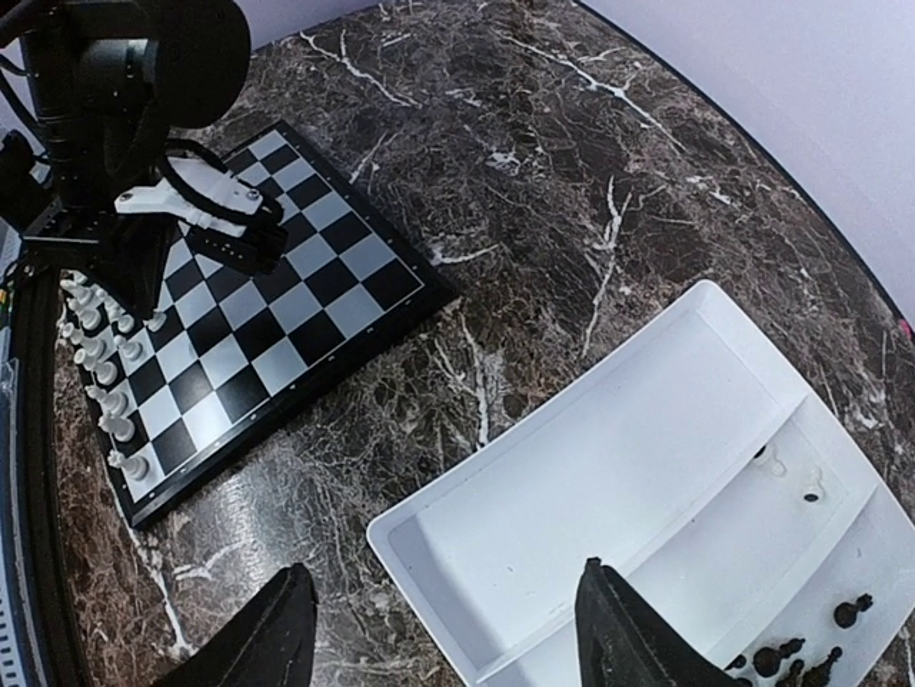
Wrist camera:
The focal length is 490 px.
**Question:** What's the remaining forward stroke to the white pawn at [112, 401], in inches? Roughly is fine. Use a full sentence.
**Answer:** The remaining forward travel before the fingers are even with the white pawn at [112, 401] is 8 in.

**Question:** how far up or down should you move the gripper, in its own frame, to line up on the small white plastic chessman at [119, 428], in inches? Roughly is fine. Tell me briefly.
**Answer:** The gripper should go 4 in down.

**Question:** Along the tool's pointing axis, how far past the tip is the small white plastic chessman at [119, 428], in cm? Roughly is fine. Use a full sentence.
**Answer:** Moving straight along its axis, the tool tip reaches the level of the small white plastic chessman at [119, 428] after 18 cm.

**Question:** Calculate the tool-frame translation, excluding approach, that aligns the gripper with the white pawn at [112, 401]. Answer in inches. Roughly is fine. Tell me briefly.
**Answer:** The gripper should go 10 in left and 3 in down.

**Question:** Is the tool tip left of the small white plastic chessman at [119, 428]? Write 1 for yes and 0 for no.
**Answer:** 0

